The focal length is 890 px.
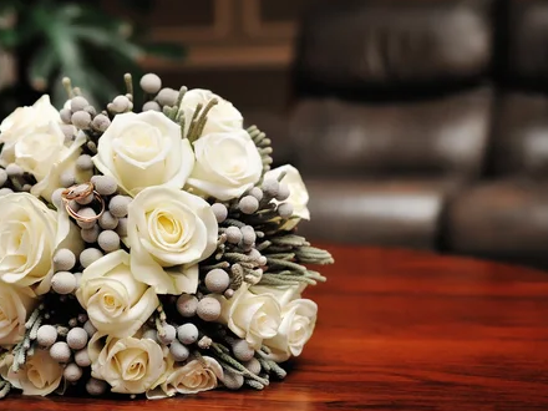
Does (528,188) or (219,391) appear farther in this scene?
(528,188)

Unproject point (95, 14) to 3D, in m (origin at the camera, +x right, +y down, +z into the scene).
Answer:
(-0.49, -0.53, 2.45)

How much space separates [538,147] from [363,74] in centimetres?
61

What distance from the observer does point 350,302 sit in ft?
3.32

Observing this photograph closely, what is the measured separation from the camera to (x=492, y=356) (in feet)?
2.49

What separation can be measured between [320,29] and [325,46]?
0.07m

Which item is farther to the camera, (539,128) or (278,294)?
(539,128)

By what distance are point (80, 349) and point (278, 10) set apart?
381 centimetres

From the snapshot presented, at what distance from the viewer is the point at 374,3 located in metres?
3.04

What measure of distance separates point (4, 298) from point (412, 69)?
2431 millimetres

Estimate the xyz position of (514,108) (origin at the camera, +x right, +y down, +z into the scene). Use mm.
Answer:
(761, -305, 2852)

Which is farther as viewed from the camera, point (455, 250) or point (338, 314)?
point (455, 250)

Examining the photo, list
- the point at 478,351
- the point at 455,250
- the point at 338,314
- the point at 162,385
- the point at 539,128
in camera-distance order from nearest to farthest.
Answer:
the point at 162,385 < the point at 478,351 < the point at 338,314 < the point at 455,250 < the point at 539,128

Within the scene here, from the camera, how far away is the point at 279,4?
4.28 metres

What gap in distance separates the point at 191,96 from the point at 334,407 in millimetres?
270

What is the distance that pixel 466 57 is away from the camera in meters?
2.90

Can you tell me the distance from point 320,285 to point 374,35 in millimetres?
1998

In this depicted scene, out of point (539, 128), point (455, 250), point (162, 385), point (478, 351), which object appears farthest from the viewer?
point (539, 128)

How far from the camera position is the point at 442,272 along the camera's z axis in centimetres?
122

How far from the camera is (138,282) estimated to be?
63 centimetres

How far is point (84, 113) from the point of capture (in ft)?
2.19

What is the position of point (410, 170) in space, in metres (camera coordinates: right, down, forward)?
(0.43, -0.11, 2.81)

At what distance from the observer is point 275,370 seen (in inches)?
26.8
